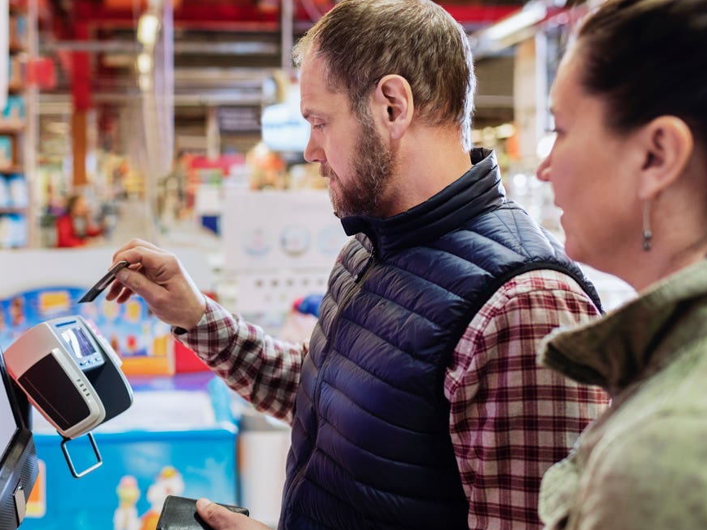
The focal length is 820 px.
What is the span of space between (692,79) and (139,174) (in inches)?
930

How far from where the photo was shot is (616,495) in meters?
0.64

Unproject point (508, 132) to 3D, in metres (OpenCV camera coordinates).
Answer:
(3.38, -2.88, 18.22)

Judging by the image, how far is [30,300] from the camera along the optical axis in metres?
3.41

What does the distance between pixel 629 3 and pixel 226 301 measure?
143 inches

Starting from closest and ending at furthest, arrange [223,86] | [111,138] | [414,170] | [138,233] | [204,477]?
[414,170] < [204,477] < [138,233] < [223,86] < [111,138]

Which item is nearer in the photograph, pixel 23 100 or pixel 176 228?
pixel 23 100

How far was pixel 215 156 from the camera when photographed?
2582cm

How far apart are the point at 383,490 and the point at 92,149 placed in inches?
1087

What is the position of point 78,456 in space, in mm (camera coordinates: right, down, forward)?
(-973, 677, 2864)

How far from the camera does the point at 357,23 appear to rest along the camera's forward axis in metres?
1.52

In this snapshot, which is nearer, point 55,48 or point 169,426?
point 169,426

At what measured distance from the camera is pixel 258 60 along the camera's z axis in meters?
19.2

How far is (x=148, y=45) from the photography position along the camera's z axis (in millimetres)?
11556

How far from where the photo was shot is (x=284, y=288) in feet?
12.7

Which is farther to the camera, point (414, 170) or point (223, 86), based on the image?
point (223, 86)

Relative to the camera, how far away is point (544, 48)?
14.1 meters

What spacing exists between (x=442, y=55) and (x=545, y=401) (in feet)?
2.24

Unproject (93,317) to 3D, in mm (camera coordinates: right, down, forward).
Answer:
(-1094, 222, 3411)

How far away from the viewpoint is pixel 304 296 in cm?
375

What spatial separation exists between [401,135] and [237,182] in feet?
33.8

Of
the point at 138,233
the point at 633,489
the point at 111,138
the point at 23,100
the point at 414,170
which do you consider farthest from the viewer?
the point at 111,138

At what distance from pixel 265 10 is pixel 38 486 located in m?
13.3
